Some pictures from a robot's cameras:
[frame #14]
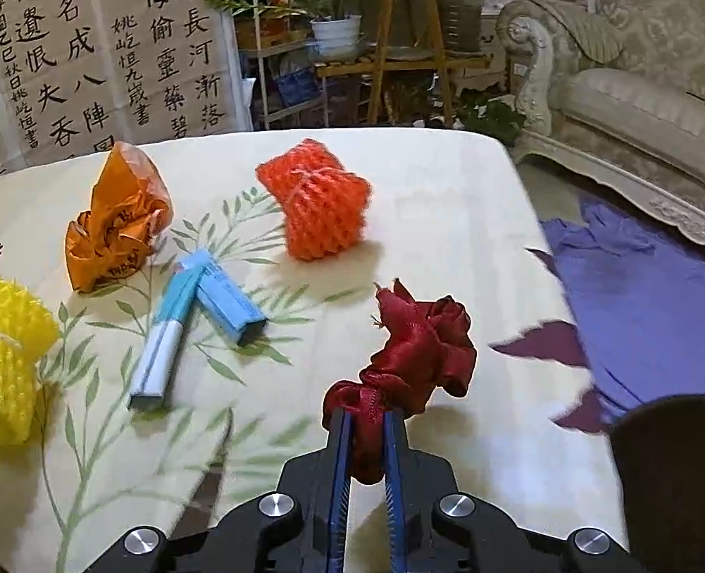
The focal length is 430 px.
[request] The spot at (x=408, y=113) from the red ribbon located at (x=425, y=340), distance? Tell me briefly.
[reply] 55.8 inches
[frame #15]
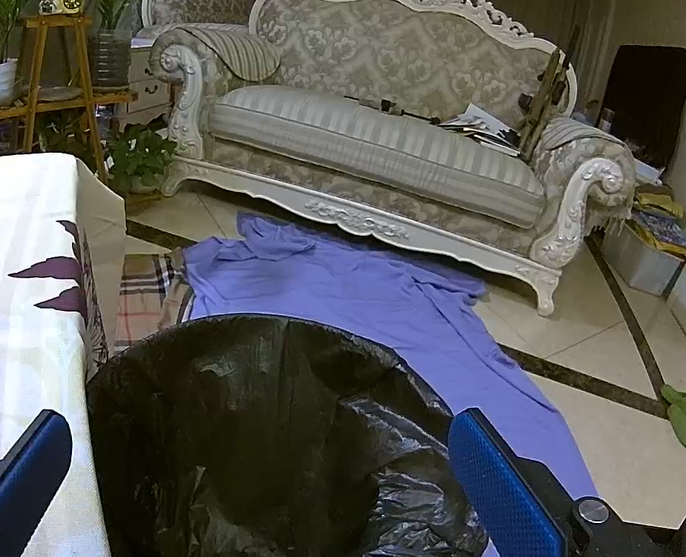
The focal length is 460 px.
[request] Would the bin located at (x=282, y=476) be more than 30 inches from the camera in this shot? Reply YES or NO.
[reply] NO
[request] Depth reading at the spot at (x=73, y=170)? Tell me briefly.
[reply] Close to 15.4 inches.
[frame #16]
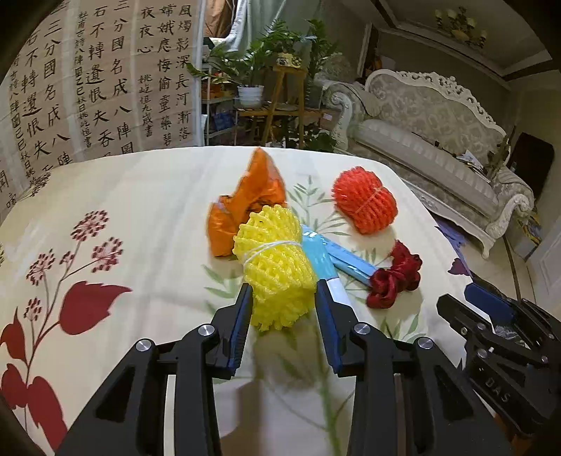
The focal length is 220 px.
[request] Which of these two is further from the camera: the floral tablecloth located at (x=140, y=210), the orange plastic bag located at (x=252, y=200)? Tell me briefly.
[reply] The floral tablecloth is further.
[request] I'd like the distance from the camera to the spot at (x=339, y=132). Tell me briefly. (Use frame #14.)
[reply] About 15.0 inches.
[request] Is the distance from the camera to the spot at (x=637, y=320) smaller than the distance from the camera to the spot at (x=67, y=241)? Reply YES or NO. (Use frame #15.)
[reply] NO
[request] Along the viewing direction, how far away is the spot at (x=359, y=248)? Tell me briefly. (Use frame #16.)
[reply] It's roughly 7.8 inches from the lens.
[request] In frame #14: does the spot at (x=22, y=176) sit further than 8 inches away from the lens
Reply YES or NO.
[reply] YES
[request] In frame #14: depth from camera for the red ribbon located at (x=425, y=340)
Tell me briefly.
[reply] The camera is 5.1 inches from the red ribbon located at (x=425, y=340).
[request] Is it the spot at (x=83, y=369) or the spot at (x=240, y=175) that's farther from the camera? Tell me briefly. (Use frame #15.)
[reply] The spot at (x=240, y=175), it's more distant.
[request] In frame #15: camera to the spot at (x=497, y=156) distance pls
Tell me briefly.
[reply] Looks like 59.5 inches.
